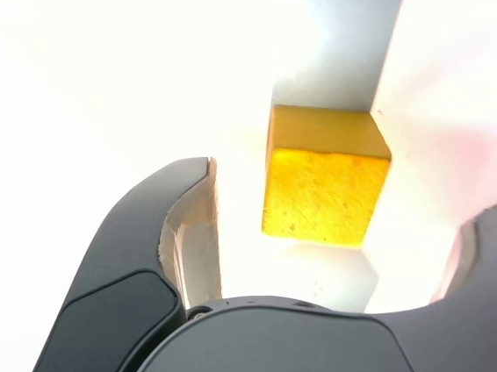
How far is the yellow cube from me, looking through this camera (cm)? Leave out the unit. 10.9
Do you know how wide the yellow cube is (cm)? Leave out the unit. 3.8
